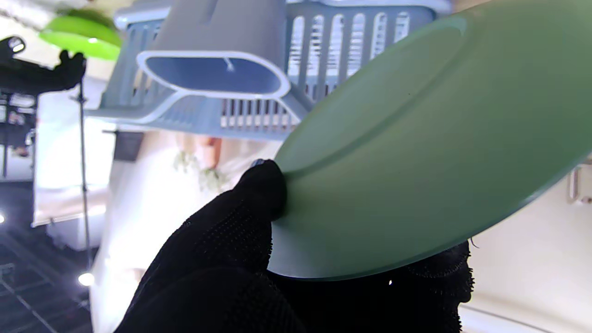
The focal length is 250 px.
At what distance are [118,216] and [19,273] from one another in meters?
3.775

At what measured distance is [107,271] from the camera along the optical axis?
1.114m

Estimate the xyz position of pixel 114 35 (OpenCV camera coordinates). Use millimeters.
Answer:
(-329, -258, 475)

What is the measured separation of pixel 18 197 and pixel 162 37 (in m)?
4.766

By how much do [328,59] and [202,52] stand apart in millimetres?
124

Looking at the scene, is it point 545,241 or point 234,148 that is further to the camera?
point 234,148

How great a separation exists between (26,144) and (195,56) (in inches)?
148.74

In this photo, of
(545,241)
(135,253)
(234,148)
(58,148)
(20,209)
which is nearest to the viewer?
(545,241)

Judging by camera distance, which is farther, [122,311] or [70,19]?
[122,311]

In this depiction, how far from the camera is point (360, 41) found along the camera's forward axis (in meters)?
0.251

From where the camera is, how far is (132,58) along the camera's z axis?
32.3cm

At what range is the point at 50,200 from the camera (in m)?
2.446

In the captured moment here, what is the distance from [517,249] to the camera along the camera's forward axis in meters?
0.447

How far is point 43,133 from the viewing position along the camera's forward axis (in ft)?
7.475

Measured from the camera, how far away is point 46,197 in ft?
7.925

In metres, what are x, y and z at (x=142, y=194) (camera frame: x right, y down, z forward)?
(-0.600, 0.095, 1.041)

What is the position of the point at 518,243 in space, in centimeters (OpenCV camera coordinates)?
(41.2, 12.9, 44.6)

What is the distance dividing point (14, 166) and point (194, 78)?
3.902 metres

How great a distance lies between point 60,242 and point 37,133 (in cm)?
240.3

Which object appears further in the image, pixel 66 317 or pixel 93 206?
pixel 66 317

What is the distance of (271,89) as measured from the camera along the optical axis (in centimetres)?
24.8

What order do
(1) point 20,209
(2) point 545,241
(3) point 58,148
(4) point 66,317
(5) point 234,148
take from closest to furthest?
(2) point 545,241 → (5) point 234,148 → (3) point 58,148 → (4) point 66,317 → (1) point 20,209

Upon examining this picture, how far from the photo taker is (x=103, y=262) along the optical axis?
1.132 m
